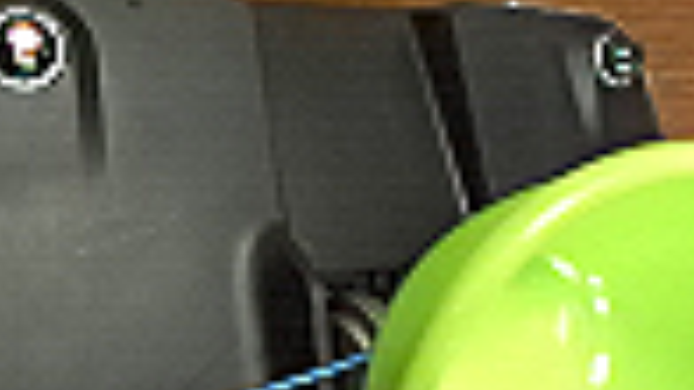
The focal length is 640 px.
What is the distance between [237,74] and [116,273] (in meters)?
0.17

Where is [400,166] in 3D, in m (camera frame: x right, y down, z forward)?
(0.044, -0.025, 0.562)

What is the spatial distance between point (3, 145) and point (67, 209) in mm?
58

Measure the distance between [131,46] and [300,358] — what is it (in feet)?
0.81

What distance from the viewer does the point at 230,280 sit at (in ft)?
1.43

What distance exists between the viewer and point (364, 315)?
1.329 feet

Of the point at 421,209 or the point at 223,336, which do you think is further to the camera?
the point at 421,209

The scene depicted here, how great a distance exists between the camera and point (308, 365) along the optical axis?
0.42 metres

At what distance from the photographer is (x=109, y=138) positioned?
0.42 m

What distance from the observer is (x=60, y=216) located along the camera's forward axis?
0.40 metres

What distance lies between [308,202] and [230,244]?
0.09 m

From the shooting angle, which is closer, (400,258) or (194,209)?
(194,209)

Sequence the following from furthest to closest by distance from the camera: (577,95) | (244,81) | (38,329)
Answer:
1. (577,95)
2. (244,81)
3. (38,329)

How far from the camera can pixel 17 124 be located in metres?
0.39

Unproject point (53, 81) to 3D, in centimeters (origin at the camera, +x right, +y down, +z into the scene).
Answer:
(-19.8, -7.7, 40.7)

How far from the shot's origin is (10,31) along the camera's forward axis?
38.6 cm

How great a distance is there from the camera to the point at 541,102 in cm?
61.4
